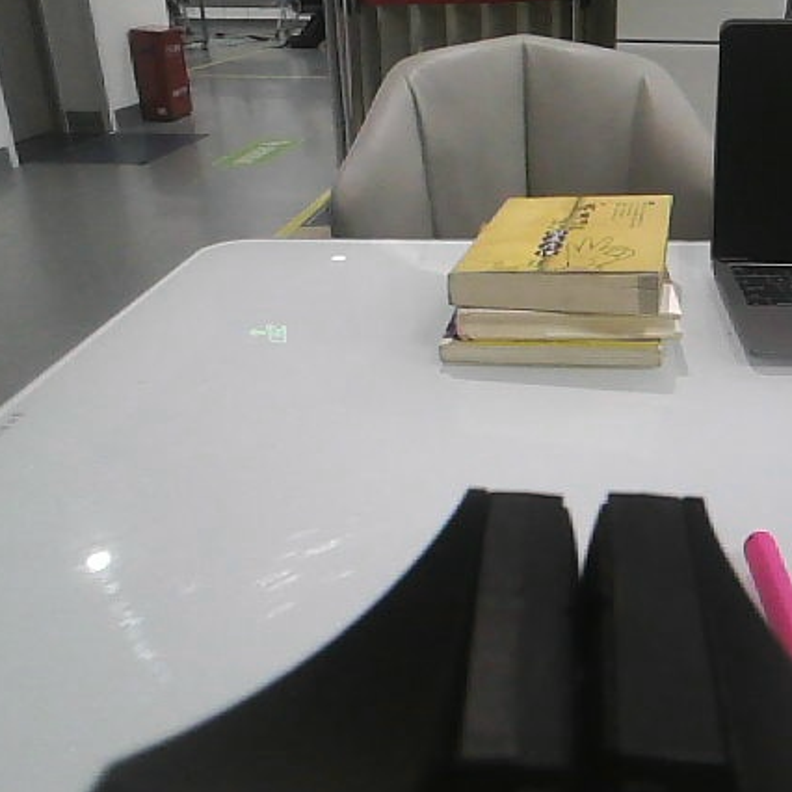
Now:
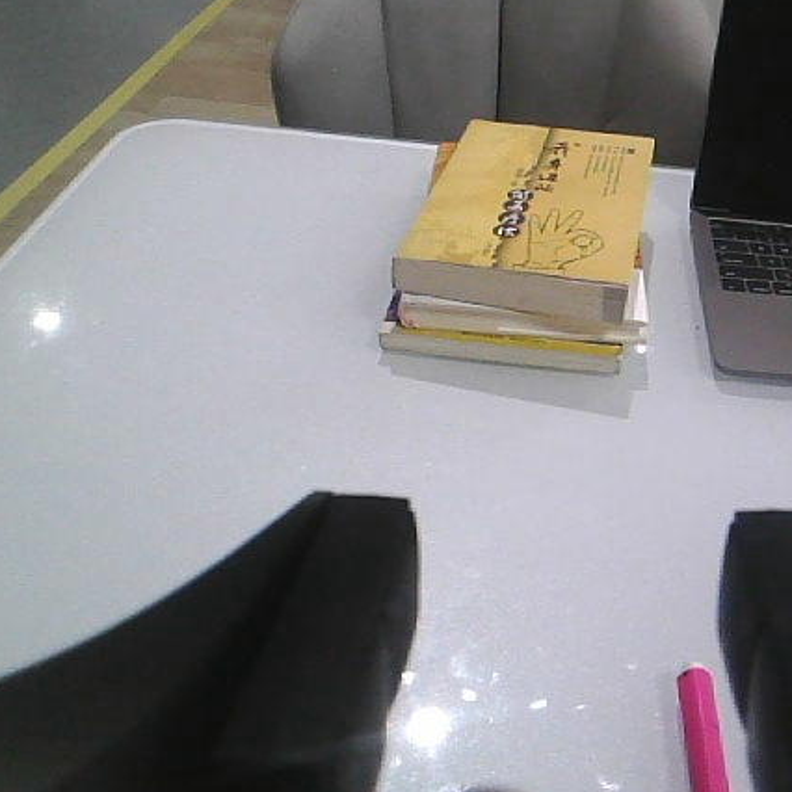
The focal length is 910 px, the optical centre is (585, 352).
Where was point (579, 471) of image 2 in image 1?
[632, 429]
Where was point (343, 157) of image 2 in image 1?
[395, 252]
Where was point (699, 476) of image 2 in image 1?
[746, 427]
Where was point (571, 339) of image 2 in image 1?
[614, 336]
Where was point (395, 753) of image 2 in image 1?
hidden
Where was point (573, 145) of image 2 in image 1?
[600, 204]
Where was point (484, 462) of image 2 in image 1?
[543, 427]
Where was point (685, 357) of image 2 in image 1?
[721, 354]
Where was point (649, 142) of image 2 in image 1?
[667, 198]
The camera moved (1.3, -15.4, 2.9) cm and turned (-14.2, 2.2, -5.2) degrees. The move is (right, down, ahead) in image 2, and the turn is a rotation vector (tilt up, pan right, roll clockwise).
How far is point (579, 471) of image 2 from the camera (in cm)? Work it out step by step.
Match in image 1: (632, 429)
Lens distortion: small
Corrected for the turn = (632, 429) rotated by (14.2, -2.2, 5.2) degrees = (600, 205)
Parallax in y = 205 - 471 = -266 px
Pixels from centre = 205 - 352 = -147 px
Depth = (focal length * move down - pixels from centre * move ahead) / parallax = (910 * (-15.4) - (-147) * 2.9) / (-266) = (-14014 - (-426.3)) / (-266) = -13587.7 / (-266) = 51.1 cm
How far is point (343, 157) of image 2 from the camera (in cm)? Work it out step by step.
Match in image 1: (395, 252)
Lens distortion: small
Corrected for the turn = (395, 252) rotated by (14.2, -2.2, 5.2) degrees = (366, -10)
Parallax in y = -10 - 157 = -167 px
Pixels from centre = -10 - 352 = -362 px
Depth = (focal length * move down - pixels from centre * move ahead) / parallax = (910 * (-15.4) - (-362) * 2.9) / (-167) = (-14014 - (-1049.8)) / (-167) = -12964.2 / (-167) = 77.6 cm
